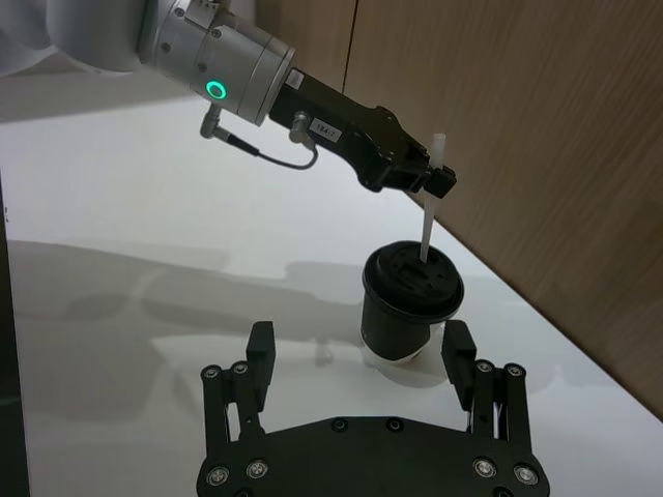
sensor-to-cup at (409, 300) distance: 13.4 inches.
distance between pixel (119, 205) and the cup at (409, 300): 15.9 inches.
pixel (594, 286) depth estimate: 16.6 inches.
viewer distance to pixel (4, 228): 18.7 inches.
